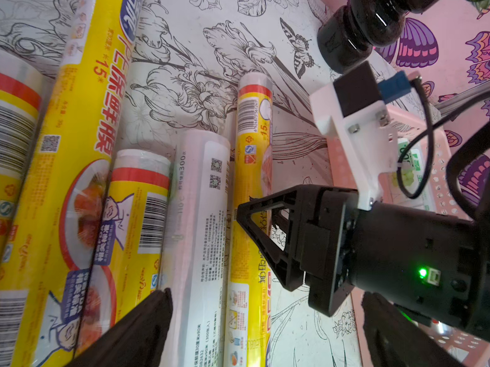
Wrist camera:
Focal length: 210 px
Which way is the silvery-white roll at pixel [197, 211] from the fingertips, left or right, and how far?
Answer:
Left by 0.052 meters
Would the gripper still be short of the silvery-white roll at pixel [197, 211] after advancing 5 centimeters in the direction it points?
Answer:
Yep
